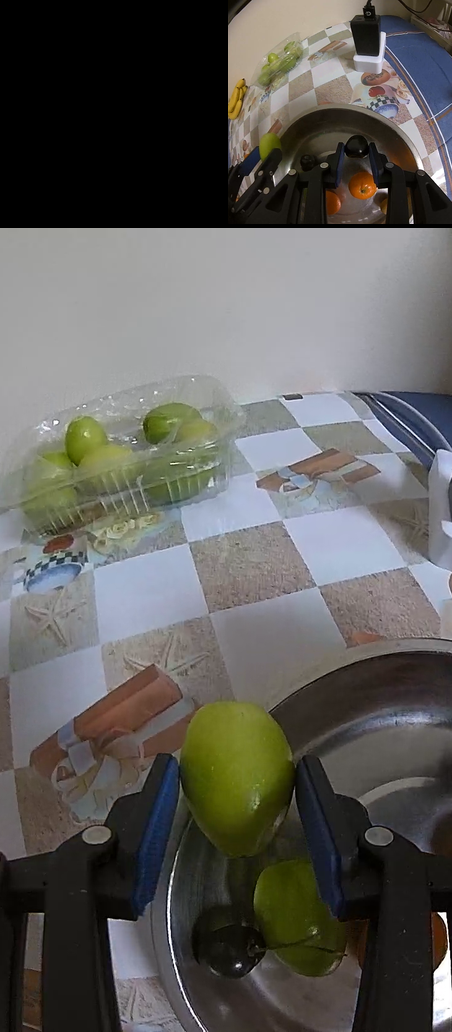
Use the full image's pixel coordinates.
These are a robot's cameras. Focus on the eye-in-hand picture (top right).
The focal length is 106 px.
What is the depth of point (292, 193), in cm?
4.5
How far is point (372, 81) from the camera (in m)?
0.17
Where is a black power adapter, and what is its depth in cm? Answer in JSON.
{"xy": [366, 35], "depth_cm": 11.1}
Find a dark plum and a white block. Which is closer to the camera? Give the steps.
Dark plum: at (356, 147), depth ≈ 11.0 cm
White block: at (370, 59), depth ≈ 15.1 cm
Comparison: 11.0 < 15.1
Closer: dark plum
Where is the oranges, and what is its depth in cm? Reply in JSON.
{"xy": [362, 185], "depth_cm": 10.2}
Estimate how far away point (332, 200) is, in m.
0.11
